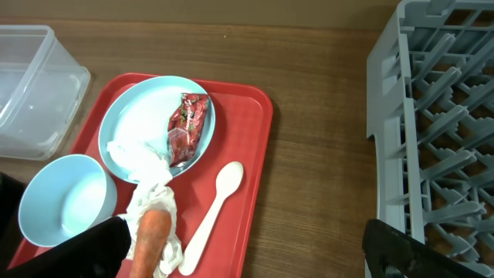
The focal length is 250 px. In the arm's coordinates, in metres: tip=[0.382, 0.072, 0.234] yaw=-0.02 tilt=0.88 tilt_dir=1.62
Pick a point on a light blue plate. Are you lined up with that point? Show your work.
Light blue plate: pixel (136, 119)
Spot straight below the gripper: (260, 249)
Gap right in the image ≈ -0.200 m
Gap up in the image ≈ 0.193 m
Image right, in the arm's axes = (cos(yaw), sin(yaw)) = (cos(-0.02), sin(-0.02)) = (1.000, -0.020)
Image up, in the arm's axes = (-sin(yaw), cos(yaw)) = (0.020, 1.000)
Move = gap right × image right + gap up × image up = -0.200 × (1.000, -0.020) + 0.193 × (0.020, 1.000) = (-0.196, 0.197) m
Target = tip + move = (0.382, 0.072) + (-0.196, 0.197) = (0.186, 0.269) m
Length of the move = √((-0.196)² + 0.197²) = 0.278 m
Lined up (within 0.02 m)? 0.278 ≥ 0.02, so no
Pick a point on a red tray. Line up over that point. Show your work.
Red tray: pixel (242, 103)
Spot straight below the gripper: (260, 249)
Gap right in the image ≈ -0.024 m
Gap up in the image ≈ 0.214 m
Image right, in the arm's axes = (cos(yaw), sin(yaw)) = (cos(-0.02), sin(-0.02)) = (1.000, -0.020)
Image up, in the arm's axes = (-sin(yaw), cos(yaw)) = (0.020, 1.000)
Move = gap right × image right + gap up × image up = -0.024 × (1.000, -0.020) + 0.214 × (0.020, 1.000) = (-0.020, 0.214) m
Target = tip + move = (0.382, 0.072) + (-0.020, 0.214) = (0.362, 0.286) m
Length of the move = √((-0.020)² + 0.214²) = 0.215 m
Lined up to begin with (within 0.02 m)? 0.215 ≥ 0.02, so no
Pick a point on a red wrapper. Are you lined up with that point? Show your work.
Red wrapper: pixel (186, 124)
Spot straight below the gripper: (260, 249)
Gap right in the image ≈ -0.107 m
Gap up in the image ≈ 0.170 m
Image right, in the arm's axes = (cos(yaw), sin(yaw)) = (cos(-0.02), sin(-0.02)) = (1.000, -0.020)
Image up, in the arm's axes = (-sin(yaw), cos(yaw)) = (0.020, 1.000)
Move = gap right × image right + gap up × image up = -0.107 × (1.000, -0.020) + 0.170 × (0.020, 1.000) = (-0.104, 0.172) m
Target = tip + move = (0.382, 0.072) + (-0.104, 0.172) = (0.278, 0.244) m
Length of the move = √((-0.104)² + 0.172²) = 0.201 m
Lined up (within 0.02 m)? 0.201 ≥ 0.02, so no
